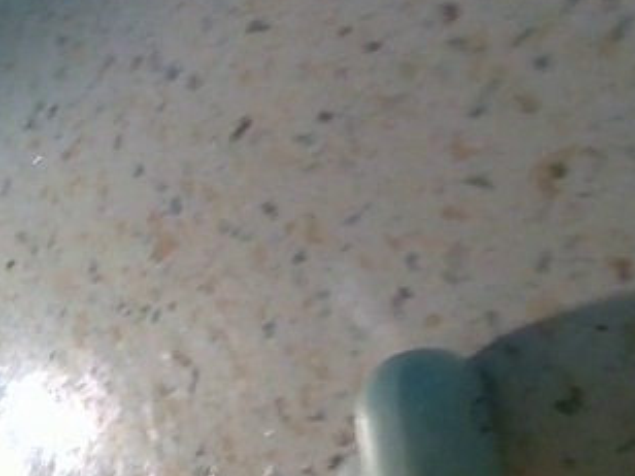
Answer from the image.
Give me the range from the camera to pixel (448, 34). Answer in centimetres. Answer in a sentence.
I'd say 9.6 centimeters.
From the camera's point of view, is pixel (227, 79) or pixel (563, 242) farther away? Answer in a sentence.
Pixel (227, 79) is more distant.
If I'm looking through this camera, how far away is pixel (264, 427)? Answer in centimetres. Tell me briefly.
About 11.7 centimeters from the camera.
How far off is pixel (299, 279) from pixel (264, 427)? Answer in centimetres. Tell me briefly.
About 2.3 centimeters.
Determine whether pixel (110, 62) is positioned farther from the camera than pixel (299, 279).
Yes.
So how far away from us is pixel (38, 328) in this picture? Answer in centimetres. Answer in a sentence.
It's roughly 15.2 centimeters from the lens.
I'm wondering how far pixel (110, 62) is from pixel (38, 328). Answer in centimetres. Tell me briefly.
Somewhere around 5.2 centimeters.
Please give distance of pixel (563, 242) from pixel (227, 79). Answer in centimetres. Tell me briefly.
Around 5.5 centimeters.
